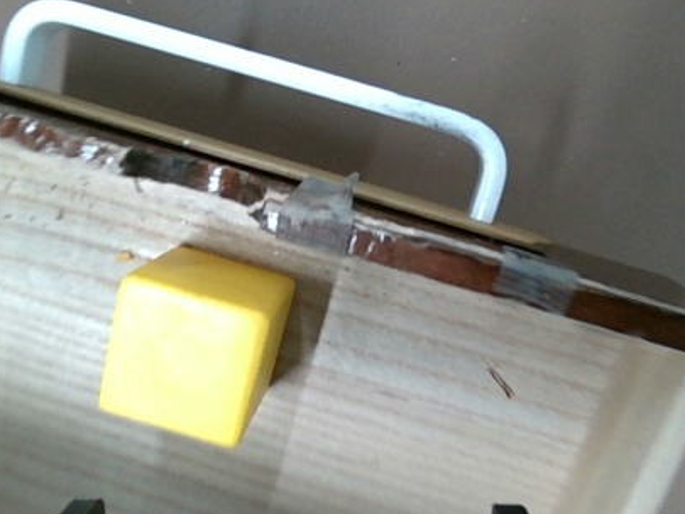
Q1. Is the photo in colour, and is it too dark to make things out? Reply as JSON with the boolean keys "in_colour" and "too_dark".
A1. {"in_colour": true, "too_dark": false}

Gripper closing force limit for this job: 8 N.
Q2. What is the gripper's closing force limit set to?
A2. 8 N

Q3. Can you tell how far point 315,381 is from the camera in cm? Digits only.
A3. 26.0

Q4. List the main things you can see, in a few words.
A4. Yellow block, wooden surface, white handle, grey tape

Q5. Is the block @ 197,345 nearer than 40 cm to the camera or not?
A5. Yes.

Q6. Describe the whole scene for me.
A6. A yellow block with rounded edges sits on a pale, wood-grained surface. Along the surface's worn edge are pieces of grey tape, and beyond it is a white bar handle against a brownish background.

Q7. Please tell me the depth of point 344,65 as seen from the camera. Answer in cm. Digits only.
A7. 34.5

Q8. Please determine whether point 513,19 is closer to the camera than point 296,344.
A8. No.

